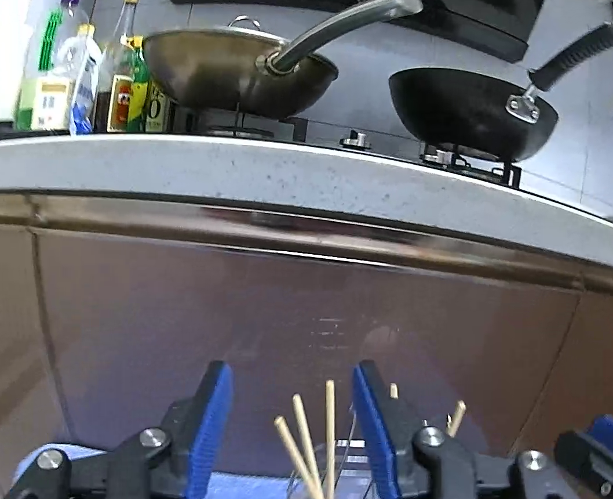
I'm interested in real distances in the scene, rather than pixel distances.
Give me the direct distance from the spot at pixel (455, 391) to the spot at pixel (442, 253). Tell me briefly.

Straight line: 15.3 cm.

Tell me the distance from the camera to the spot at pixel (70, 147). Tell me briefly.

Close to 23.4 cm.

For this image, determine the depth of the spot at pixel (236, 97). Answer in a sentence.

The spot at pixel (236, 97) sits about 48.4 cm away.

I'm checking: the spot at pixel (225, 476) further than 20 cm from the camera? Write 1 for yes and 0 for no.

1

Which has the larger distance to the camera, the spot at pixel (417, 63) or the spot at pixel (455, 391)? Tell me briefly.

Looks like the spot at pixel (417, 63).

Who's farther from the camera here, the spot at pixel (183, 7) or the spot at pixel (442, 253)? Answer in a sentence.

I think the spot at pixel (183, 7).

